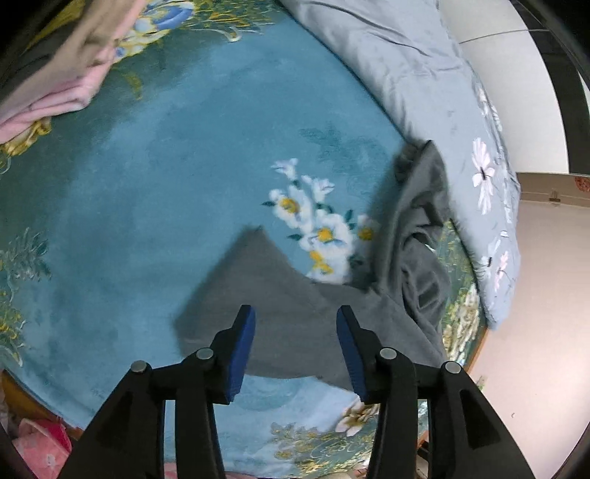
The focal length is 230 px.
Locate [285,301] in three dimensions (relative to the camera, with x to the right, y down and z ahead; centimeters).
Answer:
(-0.9, 6.1, 26.9)

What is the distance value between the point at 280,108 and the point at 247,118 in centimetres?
4.5

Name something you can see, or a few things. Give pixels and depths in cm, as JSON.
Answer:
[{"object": "teal floral bedspread", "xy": [177, 192], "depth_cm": 21.1}, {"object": "grey knit garment", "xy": [291, 306], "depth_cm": 27.3}, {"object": "pale blue flowered quilt", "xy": [424, 81], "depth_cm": 30.7}]

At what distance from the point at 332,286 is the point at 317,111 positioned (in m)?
0.23

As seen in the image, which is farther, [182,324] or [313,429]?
[313,429]

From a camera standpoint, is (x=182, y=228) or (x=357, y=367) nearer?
(x=357, y=367)

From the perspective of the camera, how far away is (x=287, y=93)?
0.24 m

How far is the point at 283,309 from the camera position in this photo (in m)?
0.27

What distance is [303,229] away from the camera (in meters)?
0.28

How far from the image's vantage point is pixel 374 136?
30.2 centimetres

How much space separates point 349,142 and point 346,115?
0.143ft

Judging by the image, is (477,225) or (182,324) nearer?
(182,324)

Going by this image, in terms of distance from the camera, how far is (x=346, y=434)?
0.37 metres

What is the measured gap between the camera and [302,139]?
0.850 ft

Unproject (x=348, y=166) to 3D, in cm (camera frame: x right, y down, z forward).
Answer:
(7.5, -11.7, 29.0)

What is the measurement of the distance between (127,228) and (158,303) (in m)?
0.09

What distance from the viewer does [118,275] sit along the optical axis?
0.648ft

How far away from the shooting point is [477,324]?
588 millimetres
